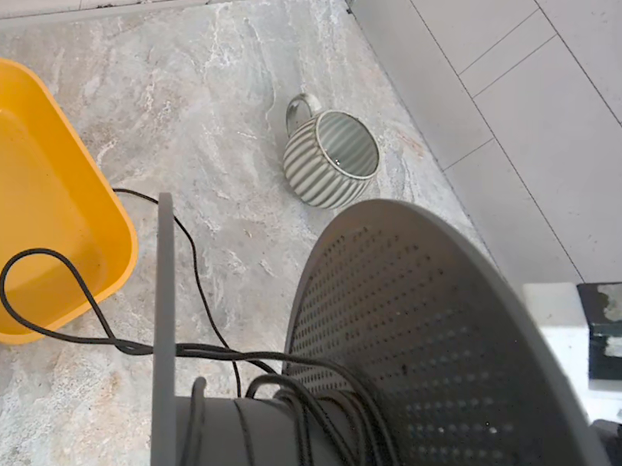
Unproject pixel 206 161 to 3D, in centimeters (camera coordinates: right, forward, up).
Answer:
(-12.4, 59.5, 7.8)

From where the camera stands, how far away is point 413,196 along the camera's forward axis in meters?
0.764

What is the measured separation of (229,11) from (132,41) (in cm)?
16.4

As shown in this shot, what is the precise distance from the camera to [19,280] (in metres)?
0.421

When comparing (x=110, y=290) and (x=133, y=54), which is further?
(x=133, y=54)

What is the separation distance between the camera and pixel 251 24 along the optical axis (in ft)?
2.369

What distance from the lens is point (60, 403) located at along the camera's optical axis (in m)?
0.411

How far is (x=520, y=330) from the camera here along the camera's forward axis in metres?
0.108

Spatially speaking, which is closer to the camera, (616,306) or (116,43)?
(616,306)

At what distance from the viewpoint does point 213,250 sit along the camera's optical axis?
557 millimetres

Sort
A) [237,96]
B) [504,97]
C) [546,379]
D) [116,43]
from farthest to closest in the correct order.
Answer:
[504,97], [237,96], [116,43], [546,379]

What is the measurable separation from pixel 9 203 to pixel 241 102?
0.320 meters

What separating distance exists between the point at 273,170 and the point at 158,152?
14.9 centimetres

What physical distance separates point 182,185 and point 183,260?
8.5 centimetres

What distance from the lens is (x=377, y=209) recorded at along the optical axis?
153 mm

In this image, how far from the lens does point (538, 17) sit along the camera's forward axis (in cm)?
75.8

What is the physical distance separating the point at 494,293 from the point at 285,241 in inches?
19.94

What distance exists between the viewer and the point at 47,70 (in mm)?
519

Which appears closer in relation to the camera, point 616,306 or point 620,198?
point 616,306

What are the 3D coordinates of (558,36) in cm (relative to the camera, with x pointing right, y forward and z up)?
(28.0, 75.0, 22.3)

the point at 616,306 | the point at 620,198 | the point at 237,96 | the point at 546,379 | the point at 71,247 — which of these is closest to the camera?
the point at 546,379

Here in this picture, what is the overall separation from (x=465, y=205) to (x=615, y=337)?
24.84 inches

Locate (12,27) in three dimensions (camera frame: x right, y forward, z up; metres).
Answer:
(-0.332, 0.513, 0.219)
